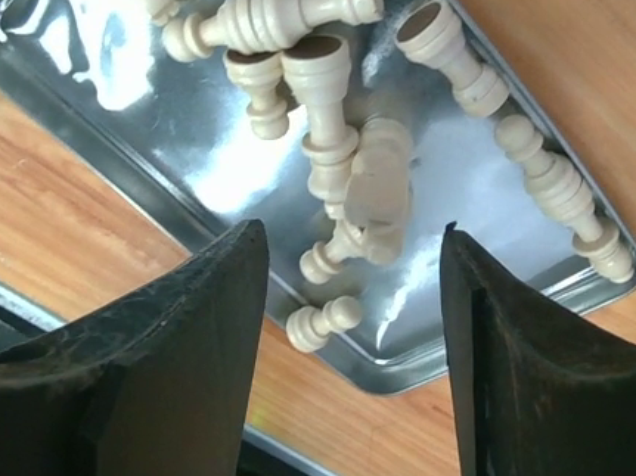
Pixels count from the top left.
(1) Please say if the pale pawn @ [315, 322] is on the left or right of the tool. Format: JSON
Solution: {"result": "left"}
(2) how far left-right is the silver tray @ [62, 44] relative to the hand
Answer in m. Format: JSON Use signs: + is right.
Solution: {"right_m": -0.087}
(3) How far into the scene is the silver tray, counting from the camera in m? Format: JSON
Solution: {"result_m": 0.187}
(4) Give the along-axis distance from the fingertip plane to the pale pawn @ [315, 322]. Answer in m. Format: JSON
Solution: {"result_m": 0.017}
